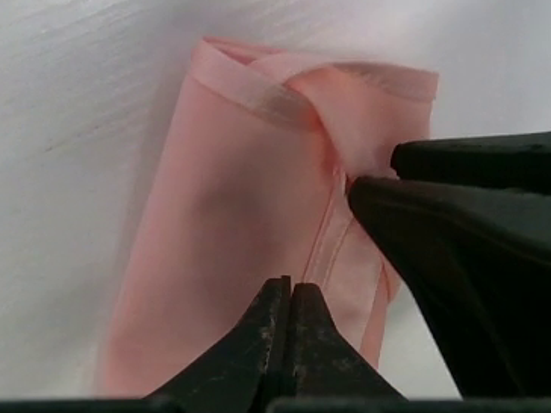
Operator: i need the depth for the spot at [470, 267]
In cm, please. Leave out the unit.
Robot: 11.8
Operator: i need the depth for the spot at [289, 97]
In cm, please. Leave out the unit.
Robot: 15.4
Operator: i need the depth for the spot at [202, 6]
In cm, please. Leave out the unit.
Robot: 15.4
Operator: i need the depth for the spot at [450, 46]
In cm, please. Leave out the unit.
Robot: 19.0
